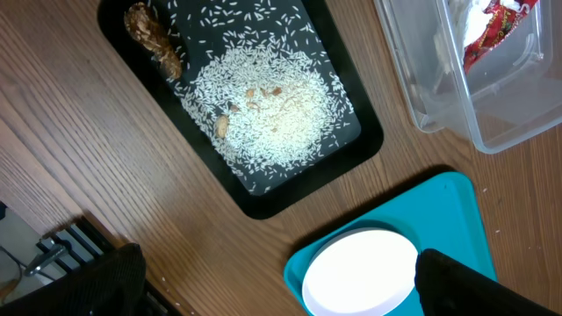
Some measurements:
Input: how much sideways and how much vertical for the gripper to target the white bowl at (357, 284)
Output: Right by 0.121 meters, down by 0.311 meters.
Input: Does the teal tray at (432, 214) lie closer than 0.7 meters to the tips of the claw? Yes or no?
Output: Yes.
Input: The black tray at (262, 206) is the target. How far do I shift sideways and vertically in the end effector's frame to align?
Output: Left by 0.026 meters, down by 0.142 meters.
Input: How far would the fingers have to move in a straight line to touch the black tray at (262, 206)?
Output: 0.271 meters.
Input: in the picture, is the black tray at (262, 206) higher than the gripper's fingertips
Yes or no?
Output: Yes.
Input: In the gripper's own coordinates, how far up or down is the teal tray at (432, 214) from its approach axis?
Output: Down by 0.194 meters.
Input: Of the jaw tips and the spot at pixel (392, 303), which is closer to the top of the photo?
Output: The jaw tips.
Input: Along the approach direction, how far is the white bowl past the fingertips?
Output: 0.251 meters.
